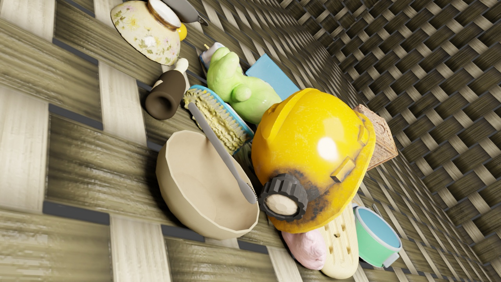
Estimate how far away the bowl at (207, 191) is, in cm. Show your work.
Edges: (167, 140), (240, 236)
Actual span across the view ≈ 15.3 cm
Span in the image = √((240 − 167)² + (236 − 140)²) = 121 px
Focal length ≈ 360 px
Depth = focal length × actual span ÷ span in the image = 360 × 15.3 ÷ 121 = 45.5 cm
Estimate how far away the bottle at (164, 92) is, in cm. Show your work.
Edges: (187, 59), (152, 117)
Actual span across the view ≈ 10.9 cm
Span in the image = √((187 − 152)² + (117 − 59)²) = 68 px
Depth = focal length × actual span ÷ span in the image = 360 × 10.9 ÷ 68 = 57.7 cm
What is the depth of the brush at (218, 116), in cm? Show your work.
Edges: (189, 88), (244, 144)
Actual span across the view ≈ 13.6 cm
Span in the image = √((244 − 189)² + (144 − 88)²) = 78 px
Depth = focal length × actual span ÷ span in the image = 360 × 13.6 ÷ 78 = 62.8 cm
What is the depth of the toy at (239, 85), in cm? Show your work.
Edges: (211, 56), (268, 108)
Actual span across the view ≈ 16.0 cm
Span in the image = √((268 − 211)² + (108 − 56)²) = 77 px
Depth = focal length × actual span ÷ span in the image = 360 × 16.0 ÷ 77 = 74.8 cm
